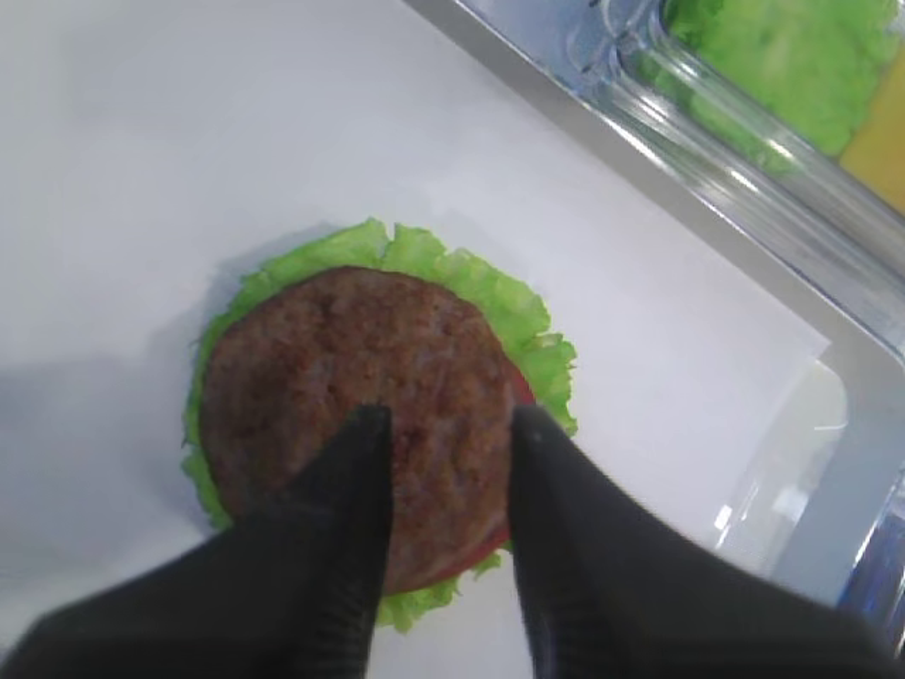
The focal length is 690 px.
<question>Distance, please: fingertips to the brown patty seen at (347, 338). Answer in inches.</question>
<answer>3.1in</answer>
